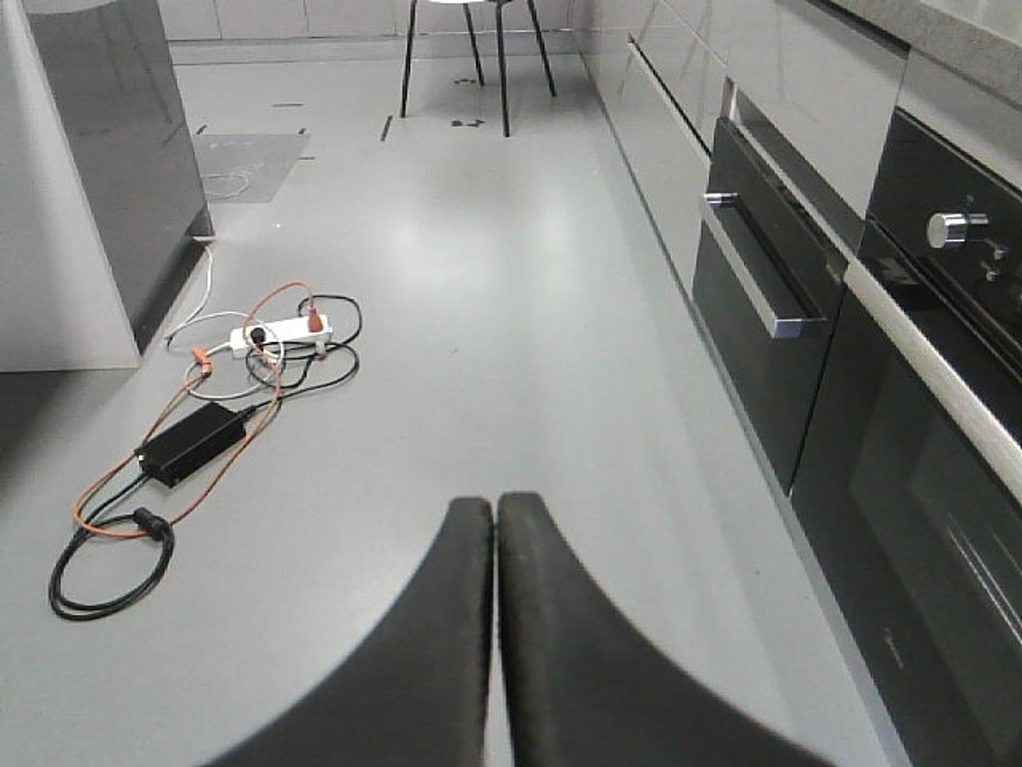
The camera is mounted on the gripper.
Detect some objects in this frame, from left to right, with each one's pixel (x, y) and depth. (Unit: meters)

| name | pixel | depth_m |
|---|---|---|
| black power adapter | [170, 457] | 1.396 |
| white power strip | [294, 329] | 1.769 |
| black cable | [304, 353] | 1.740 |
| black oven | [768, 288] | 1.164 |
| black oven | [907, 492] | 0.860 |

